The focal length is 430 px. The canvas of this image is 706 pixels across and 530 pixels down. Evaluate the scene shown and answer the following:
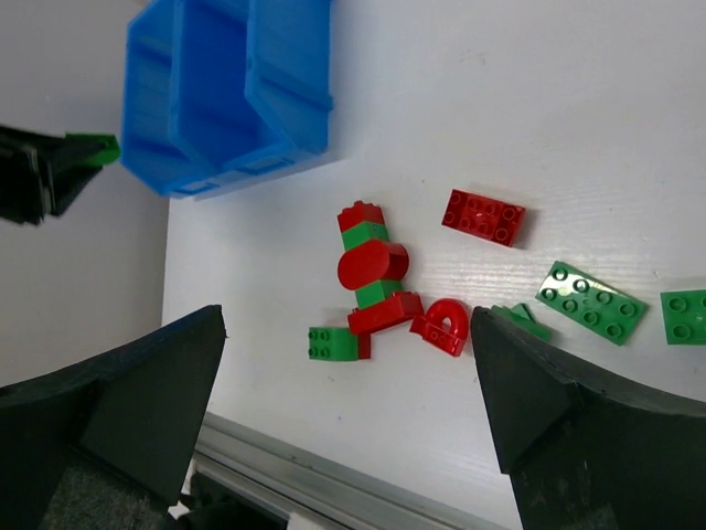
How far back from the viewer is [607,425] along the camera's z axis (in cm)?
6.6

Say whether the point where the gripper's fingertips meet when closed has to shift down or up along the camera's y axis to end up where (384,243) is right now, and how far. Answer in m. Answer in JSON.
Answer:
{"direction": "up", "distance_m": 0.035}

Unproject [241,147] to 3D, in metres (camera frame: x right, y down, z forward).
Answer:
(-0.153, -0.144, 0.543)

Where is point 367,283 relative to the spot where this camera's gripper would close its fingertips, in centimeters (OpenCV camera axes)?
(1.1, 0.0, 24.2)

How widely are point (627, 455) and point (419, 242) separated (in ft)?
1.112

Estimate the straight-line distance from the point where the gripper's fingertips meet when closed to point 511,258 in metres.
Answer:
0.228

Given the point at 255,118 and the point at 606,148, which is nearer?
the point at 606,148

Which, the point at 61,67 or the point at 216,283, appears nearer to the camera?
the point at 216,283

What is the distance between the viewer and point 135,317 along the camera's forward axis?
728mm

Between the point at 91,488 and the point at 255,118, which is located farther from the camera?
the point at 255,118

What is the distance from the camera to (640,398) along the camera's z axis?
0.072 m

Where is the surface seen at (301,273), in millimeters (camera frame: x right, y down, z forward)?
(-70, 13, 496)

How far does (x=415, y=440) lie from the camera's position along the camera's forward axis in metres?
0.384

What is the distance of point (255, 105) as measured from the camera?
0.406 meters

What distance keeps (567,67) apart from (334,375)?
0.347 meters

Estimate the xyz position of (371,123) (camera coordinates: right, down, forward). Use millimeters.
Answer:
(9, -143, 445)

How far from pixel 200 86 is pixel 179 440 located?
48.7cm

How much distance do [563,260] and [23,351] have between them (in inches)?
28.10

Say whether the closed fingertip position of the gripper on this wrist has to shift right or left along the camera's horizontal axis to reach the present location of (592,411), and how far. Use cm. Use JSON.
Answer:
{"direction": "right", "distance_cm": 4.3}

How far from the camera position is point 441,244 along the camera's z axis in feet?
1.250

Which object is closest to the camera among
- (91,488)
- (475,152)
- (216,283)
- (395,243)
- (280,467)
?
(91,488)

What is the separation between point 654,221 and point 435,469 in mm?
258

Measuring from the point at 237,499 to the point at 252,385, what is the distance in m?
0.140

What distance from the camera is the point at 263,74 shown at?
0.403m

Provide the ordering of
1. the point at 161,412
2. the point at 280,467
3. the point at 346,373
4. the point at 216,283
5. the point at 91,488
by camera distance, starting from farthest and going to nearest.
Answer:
the point at 216,283
the point at 280,467
the point at 346,373
the point at 161,412
the point at 91,488

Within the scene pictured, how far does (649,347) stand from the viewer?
27.6 centimetres

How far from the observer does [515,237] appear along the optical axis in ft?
1.106
